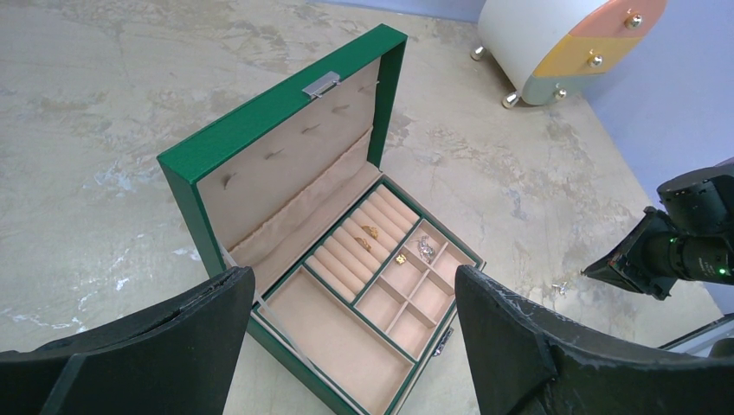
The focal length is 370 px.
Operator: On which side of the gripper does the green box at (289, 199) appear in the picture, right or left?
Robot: left
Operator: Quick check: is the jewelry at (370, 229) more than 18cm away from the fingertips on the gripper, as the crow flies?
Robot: yes
